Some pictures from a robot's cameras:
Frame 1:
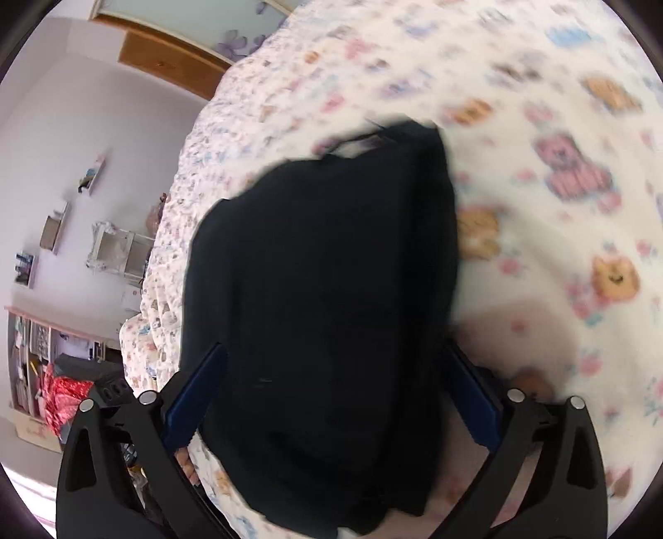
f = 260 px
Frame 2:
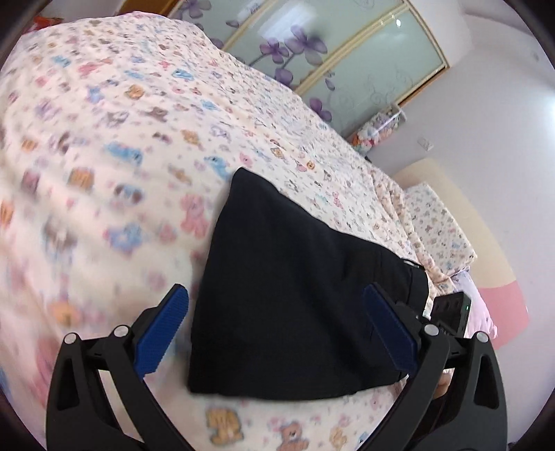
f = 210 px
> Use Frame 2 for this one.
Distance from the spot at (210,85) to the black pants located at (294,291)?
491 millimetres
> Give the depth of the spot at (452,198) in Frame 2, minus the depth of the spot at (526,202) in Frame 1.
1015 millimetres
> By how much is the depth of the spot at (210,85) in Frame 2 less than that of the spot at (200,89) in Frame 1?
1829 millimetres
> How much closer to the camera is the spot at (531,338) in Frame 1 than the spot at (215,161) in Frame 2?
206 millimetres
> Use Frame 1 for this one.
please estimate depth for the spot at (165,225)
700 millimetres
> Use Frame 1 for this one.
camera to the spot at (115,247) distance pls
1538 millimetres
